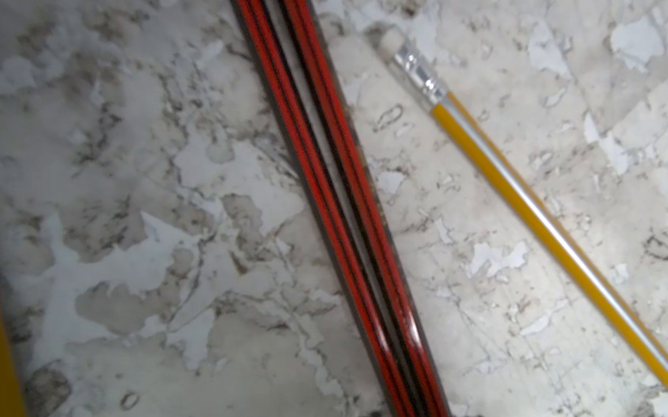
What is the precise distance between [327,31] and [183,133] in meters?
0.040

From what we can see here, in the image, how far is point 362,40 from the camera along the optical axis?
9.0 centimetres

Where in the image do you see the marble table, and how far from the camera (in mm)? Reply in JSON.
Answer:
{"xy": [139, 233], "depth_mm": 98}

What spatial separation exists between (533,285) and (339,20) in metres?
0.082

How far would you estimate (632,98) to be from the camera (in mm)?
86

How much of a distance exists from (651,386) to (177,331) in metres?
0.138

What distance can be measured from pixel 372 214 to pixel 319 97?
0.029m

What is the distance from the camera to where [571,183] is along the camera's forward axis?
0.090 meters

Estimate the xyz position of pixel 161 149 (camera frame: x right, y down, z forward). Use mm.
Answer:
(-38, -12, 96)

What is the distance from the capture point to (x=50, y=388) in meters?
0.104

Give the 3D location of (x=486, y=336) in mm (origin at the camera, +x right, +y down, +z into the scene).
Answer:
(43, 34, 95)

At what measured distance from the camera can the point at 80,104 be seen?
0.317 ft

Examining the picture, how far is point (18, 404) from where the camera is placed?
10.2 centimetres

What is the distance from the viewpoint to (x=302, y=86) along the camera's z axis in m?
0.092

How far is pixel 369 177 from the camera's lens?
0.093m
